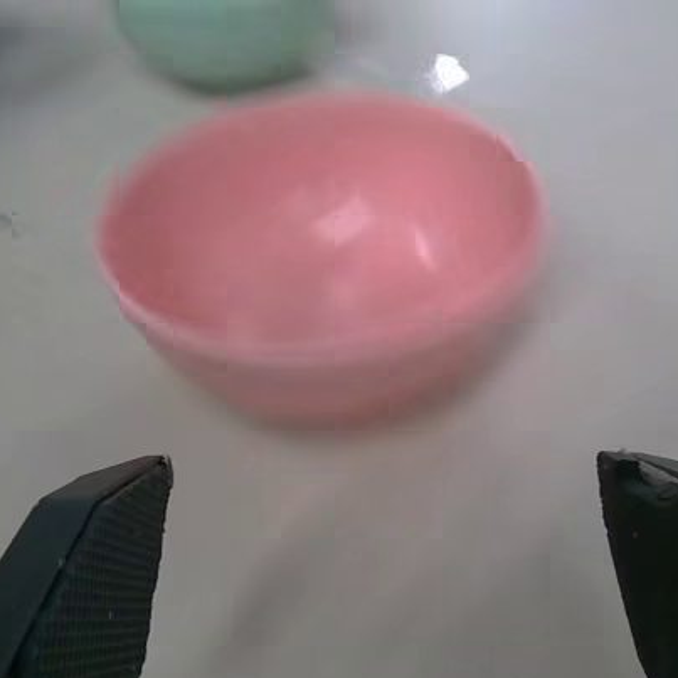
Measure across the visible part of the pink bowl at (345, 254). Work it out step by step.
Actual size ~ 12.5 cm
Opposite edges: (112, 288), (542, 227)
Size in the image = sqrt((542 - 112)**2 + (288 - 227)**2) = 434 px
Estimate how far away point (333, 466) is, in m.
0.194
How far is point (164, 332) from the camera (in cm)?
17.2
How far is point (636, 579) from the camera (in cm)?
8.8
